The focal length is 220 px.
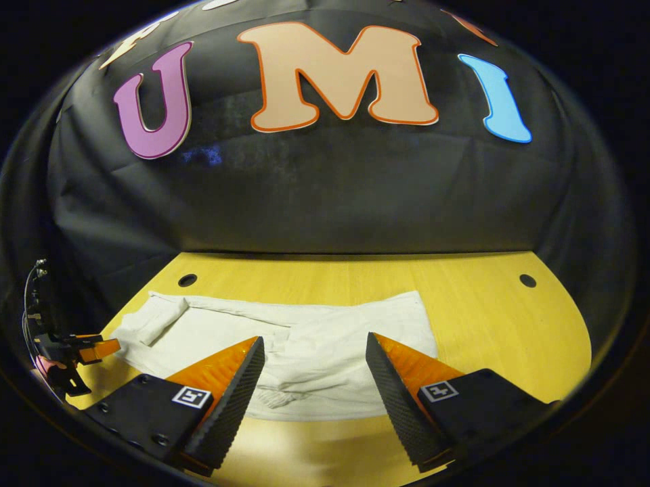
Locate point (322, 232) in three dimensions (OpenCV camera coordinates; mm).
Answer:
(-5, -30, 508)

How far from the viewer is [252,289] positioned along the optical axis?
479 mm

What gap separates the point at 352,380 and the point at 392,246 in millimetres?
377

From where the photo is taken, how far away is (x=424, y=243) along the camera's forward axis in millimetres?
500

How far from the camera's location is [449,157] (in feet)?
1.214

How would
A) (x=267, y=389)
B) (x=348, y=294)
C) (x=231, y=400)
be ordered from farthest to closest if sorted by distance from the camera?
(x=348, y=294) → (x=267, y=389) → (x=231, y=400)

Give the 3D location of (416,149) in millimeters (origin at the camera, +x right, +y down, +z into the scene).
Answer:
(186, -214, 372)

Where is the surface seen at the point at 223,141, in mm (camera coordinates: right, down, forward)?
(-203, -240, 360)

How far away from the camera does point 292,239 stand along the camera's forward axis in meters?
0.527

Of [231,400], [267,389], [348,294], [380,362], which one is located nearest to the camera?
[231,400]

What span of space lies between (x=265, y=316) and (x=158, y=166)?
47.4 cm

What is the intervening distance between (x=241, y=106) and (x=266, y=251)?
16.33 inches

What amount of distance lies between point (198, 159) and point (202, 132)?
0.072 metres

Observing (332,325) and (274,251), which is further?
(274,251)

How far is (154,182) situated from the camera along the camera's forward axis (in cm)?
40.0

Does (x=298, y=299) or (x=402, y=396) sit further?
(x=298, y=299)

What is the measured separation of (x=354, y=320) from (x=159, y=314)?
47.6cm

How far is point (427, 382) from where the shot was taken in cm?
7.6

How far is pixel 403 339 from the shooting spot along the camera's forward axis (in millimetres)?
249

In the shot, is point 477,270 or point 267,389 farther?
point 477,270

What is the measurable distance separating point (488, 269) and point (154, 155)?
879mm

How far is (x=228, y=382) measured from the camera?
7.9 cm

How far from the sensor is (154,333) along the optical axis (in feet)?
1.076
